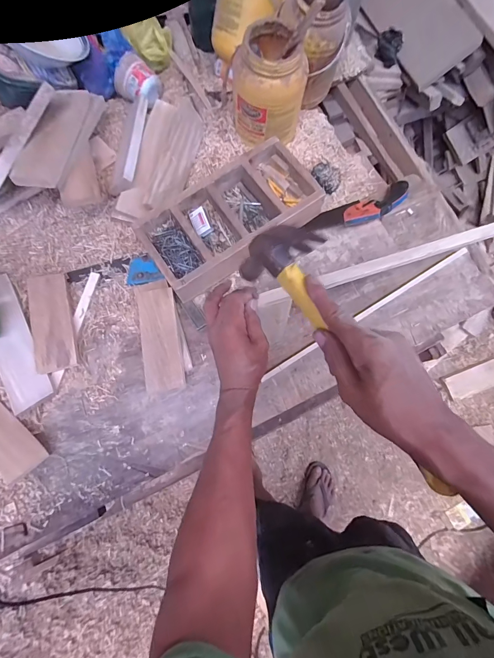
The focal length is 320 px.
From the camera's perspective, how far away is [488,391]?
54.48 inches

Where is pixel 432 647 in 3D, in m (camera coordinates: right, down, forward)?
(0.168, 0.288, 0.289)

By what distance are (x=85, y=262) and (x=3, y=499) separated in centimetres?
48.5

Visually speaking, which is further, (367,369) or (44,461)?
(44,461)

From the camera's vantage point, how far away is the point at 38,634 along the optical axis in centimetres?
76.1

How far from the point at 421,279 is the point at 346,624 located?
0.638 metres

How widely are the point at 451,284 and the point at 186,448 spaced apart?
0.681 meters

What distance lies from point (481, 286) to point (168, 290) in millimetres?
703

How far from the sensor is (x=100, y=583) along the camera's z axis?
3.029 feet

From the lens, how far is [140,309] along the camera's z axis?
65.4 centimetres

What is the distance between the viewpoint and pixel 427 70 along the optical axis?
1022mm

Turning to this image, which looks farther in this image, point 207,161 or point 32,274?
point 207,161

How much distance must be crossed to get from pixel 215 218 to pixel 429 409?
0.578m

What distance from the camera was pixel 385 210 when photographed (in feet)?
2.320

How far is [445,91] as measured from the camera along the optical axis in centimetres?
105.6

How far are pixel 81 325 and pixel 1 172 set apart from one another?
0.313 metres

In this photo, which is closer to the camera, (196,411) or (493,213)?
(196,411)

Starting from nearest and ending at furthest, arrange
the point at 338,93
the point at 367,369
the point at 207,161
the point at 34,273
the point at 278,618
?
1. the point at 367,369
2. the point at 278,618
3. the point at 34,273
4. the point at 207,161
5. the point at 338,93

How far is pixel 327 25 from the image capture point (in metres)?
0.658

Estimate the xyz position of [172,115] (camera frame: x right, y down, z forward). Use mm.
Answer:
(-168, -481, 721)

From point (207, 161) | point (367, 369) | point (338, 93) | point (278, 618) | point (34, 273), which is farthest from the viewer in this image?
point (338, 93)

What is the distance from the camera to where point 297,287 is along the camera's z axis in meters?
0.337

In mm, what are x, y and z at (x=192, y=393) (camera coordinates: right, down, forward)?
(-113, 134, 662)
